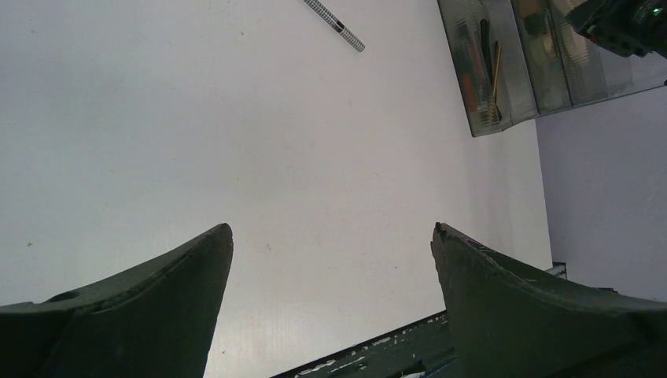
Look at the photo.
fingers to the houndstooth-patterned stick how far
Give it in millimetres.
The gap is 299 mm.
